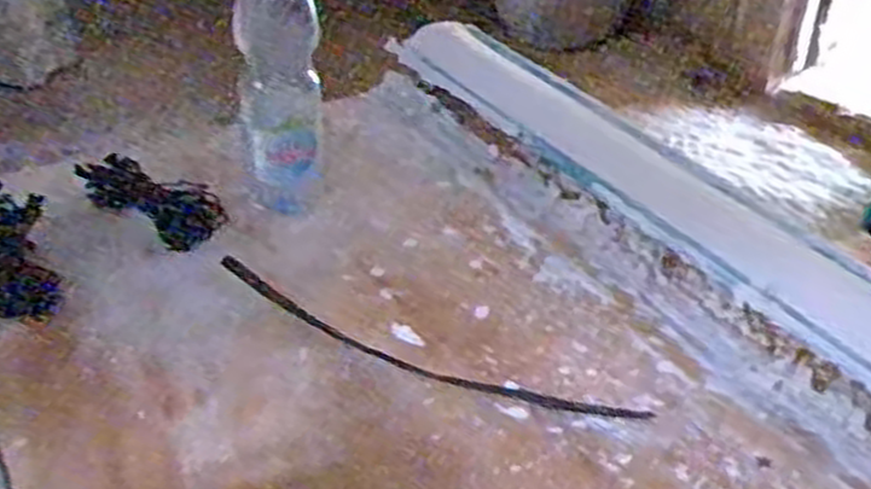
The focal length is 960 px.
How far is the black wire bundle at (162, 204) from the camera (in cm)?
82.8
